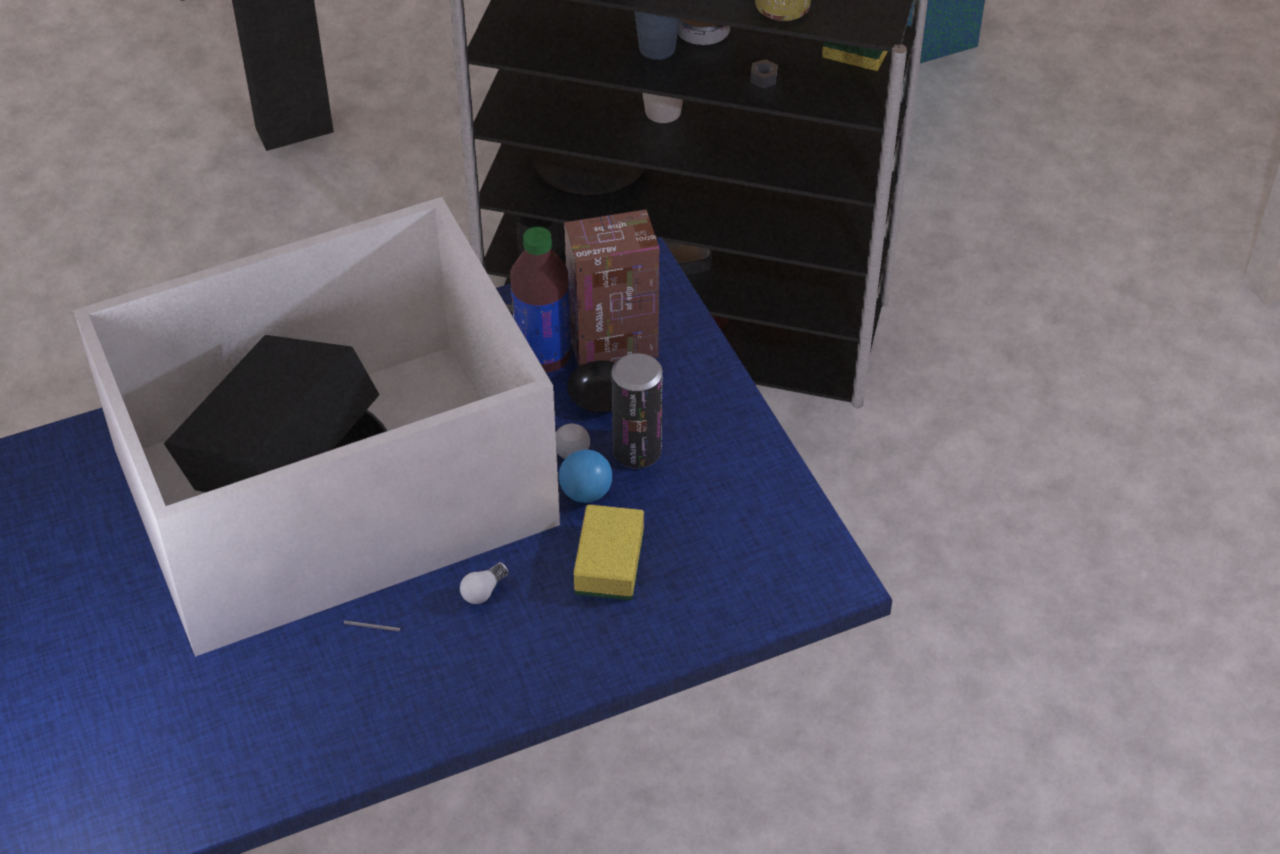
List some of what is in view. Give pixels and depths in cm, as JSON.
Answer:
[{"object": "ball", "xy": [585, 476], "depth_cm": 216.1}, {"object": "box", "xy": [272, 412], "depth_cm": 205.3}]

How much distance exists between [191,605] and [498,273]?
1.563 meters

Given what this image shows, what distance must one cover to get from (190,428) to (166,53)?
2.244 m

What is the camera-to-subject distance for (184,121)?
400.3 cm

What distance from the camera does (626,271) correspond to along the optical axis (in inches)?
87.62

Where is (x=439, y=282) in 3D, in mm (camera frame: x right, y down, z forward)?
(-221, -159, 2267)

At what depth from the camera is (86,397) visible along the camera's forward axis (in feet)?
11.577

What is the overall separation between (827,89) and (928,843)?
1.129m

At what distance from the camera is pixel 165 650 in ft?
6.815

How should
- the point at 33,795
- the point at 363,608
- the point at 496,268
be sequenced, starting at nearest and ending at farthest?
the point at 33,795 < the point at 363,608 < the point at 496,268

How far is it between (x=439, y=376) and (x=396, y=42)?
1.997 meters

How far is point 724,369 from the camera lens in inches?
91.72

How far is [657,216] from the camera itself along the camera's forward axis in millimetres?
3373

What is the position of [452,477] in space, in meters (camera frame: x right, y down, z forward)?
(-0.187, 0.050, 2.049)

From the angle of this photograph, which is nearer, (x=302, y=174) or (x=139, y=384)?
(x=139, y=384)

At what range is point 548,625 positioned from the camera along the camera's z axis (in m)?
2.097

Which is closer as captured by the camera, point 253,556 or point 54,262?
point 253,556

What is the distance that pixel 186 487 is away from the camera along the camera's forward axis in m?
2.213
